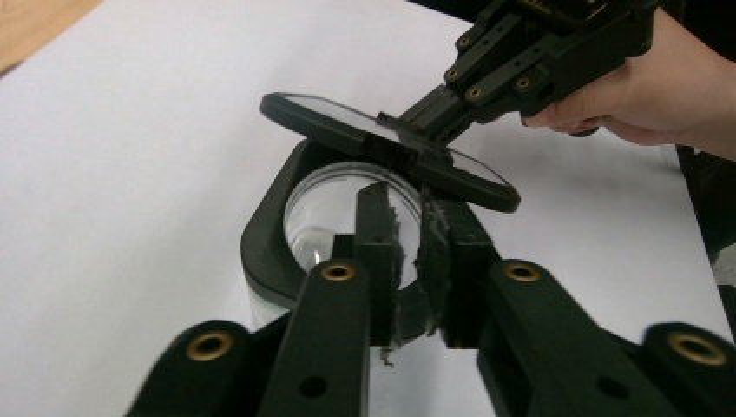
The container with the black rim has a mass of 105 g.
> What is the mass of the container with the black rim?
It is 105 g.
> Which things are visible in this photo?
The photo shows a clear container with a black rim, a round black-edged lid, two black grippers and a person's hand.
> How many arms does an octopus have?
An octopus has eight arms.
> distance camera the point @ (x=261, y=235)
Roughly is fine.
129 millimetres from the camera.
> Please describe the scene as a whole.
A round container with a black rim stands on a white surface, with a black-edged, see-through lid tilted above it. The black jaws of a gripper extend from the bottom of the view towards the container. A person's hand is visible at the upper right, beside a second black gripper that reaches towards the lid.
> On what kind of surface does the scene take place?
The scene takes place on a plain white surface.
